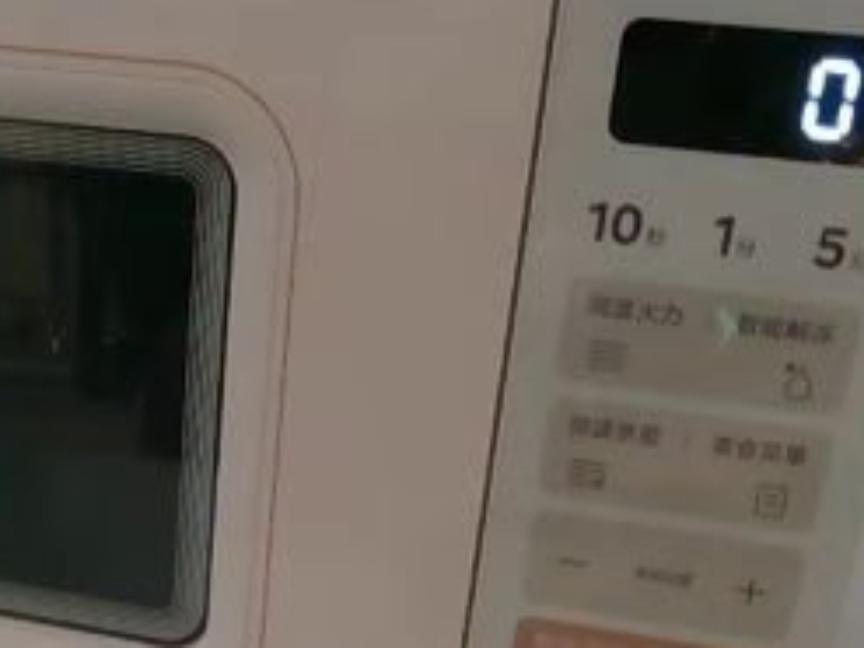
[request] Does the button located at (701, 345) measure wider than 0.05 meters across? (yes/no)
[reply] no
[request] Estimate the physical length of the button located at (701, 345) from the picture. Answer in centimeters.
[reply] 5.8 centimeters
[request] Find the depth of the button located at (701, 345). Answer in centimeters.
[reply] 28.5 centimeters
